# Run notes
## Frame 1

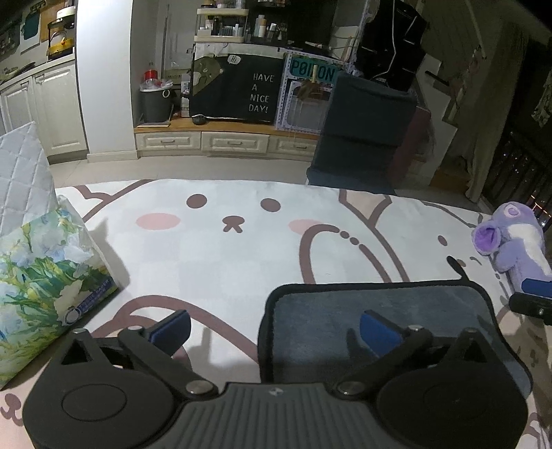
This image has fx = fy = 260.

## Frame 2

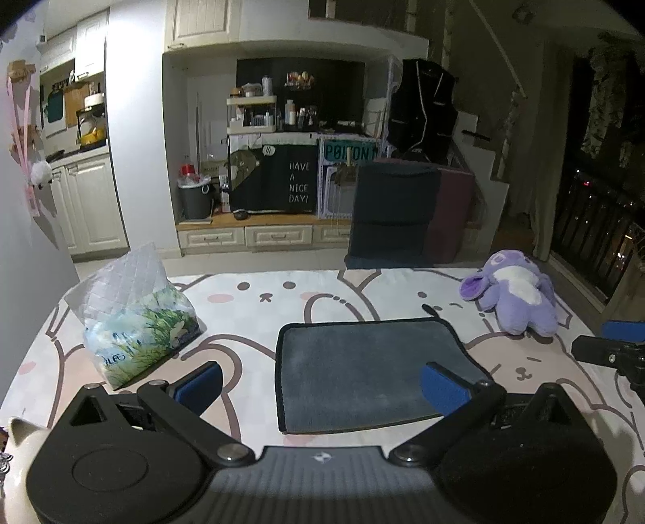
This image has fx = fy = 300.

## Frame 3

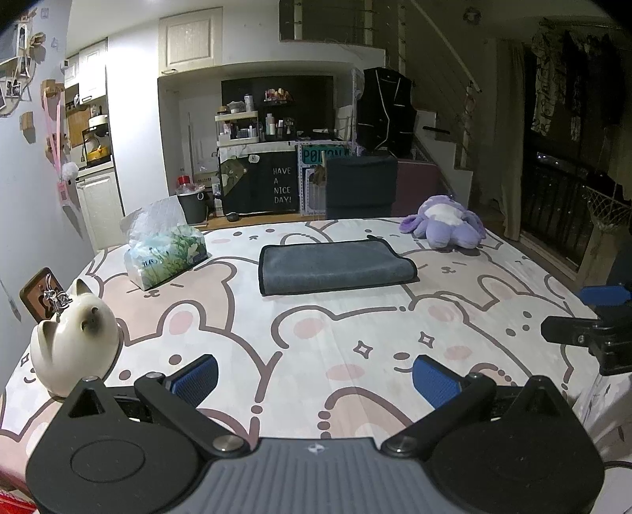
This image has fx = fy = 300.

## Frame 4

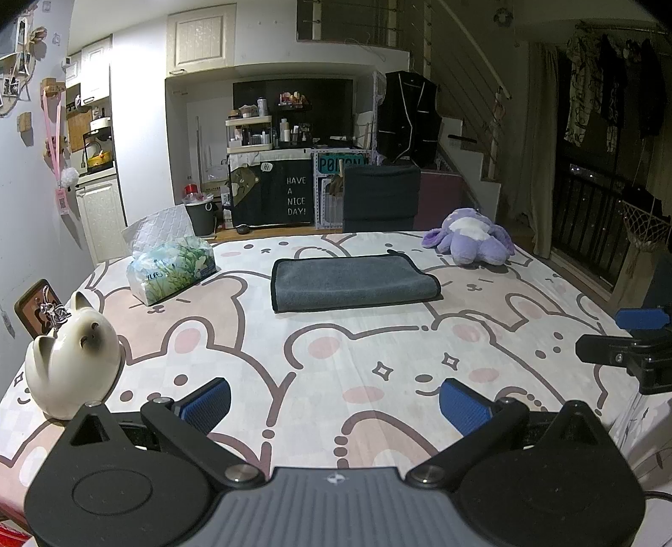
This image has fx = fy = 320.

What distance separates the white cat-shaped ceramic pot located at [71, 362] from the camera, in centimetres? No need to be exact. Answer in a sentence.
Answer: From where the picture was taken, the white cat-shaped ceramic pot located at [71, 362] is about 28 cm away.
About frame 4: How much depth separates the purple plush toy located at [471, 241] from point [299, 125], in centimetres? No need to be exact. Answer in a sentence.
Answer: The camera's distance to point [299, 125] is greater than its distance to the purple plush toy located at [471, 241] by 145 cm.
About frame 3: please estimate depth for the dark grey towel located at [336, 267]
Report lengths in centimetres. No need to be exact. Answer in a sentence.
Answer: The camera is separated from the dark grey towel located at [336, 267] by 58 cm.
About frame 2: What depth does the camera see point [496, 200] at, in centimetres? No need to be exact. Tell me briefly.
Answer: The distance from the camera to point [496, 200] is 213 cm.
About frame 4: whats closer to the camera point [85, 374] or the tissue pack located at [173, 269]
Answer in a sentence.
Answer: Between point [85, 374] and the tissue pack located at [173, 269], the one that comes first in depth is point [85, 374].
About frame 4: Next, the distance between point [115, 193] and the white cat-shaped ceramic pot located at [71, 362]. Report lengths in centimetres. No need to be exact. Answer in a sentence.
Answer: Point [115, 193] and the white cat-shaped ceramic pot located at [71, 362] sit about 223 cm from each other.
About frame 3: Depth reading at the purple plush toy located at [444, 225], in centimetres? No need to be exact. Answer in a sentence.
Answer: The image puts the purple plush toy located at [444, 225] at a depth of 66 cm.
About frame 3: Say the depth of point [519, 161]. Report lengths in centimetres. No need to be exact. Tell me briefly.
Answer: The distance from the camera to point [519, 161] is 232 cm.
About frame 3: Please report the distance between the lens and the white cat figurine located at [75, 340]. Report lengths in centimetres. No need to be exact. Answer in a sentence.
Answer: The camera depth at the white cat figurine located at [75, 340] is 30 cm.
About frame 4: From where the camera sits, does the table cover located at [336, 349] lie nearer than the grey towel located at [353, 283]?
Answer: yep
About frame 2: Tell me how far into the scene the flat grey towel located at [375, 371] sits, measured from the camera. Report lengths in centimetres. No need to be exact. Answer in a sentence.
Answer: The range from the camera to the flat grey towel located at [375, 371] is 40 cm.
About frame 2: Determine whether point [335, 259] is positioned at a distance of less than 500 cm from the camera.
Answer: yep
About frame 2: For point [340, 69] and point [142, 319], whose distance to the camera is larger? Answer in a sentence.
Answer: When point [340, 69] and point [142, 319] are compared by camera distance, the farther is point [340, 69].
